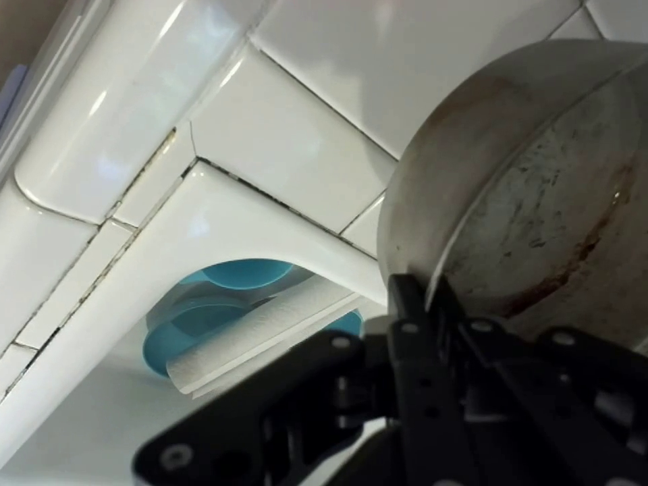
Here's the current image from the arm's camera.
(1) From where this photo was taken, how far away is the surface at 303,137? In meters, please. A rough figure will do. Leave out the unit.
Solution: 0.25
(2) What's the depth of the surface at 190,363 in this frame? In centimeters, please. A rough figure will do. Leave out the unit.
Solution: 54
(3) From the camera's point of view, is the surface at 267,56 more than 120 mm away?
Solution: yep
